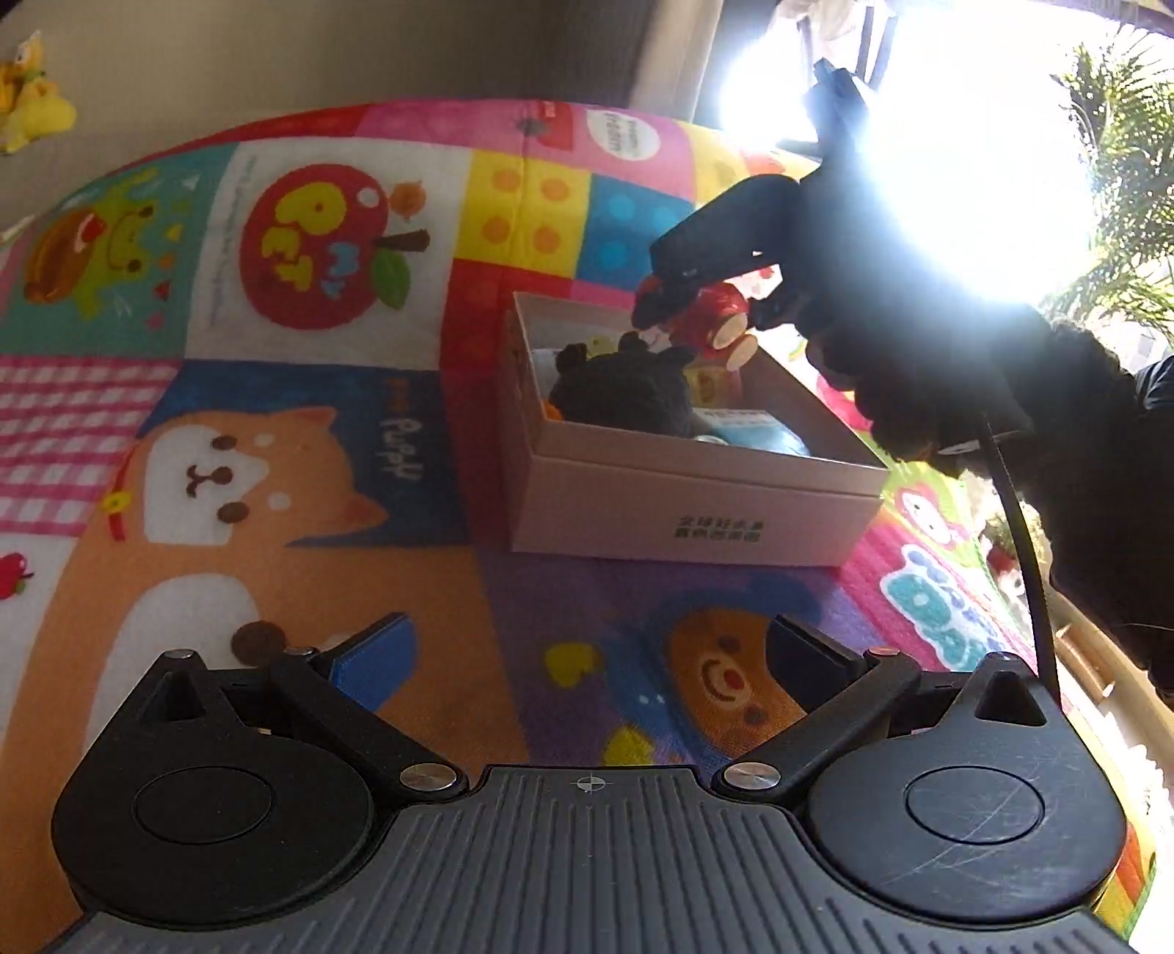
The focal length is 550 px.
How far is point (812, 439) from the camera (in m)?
0.333
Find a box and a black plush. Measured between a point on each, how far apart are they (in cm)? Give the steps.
Box: at (585, 492), depth: about 23.5 cm
Black plush: at (629, 389), depth: about 26.5 cm
Offset across the image: about 5.4 cm
Depth offset = 26.5 - 23.5 = 3.0 cm
Total distance = sqrt(offset across the image^2 + depth offset^2) = sqrt(5.4^2 + 3.0^2) = 6.2 cm
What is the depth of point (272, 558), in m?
0.205
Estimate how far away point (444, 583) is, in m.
0.223
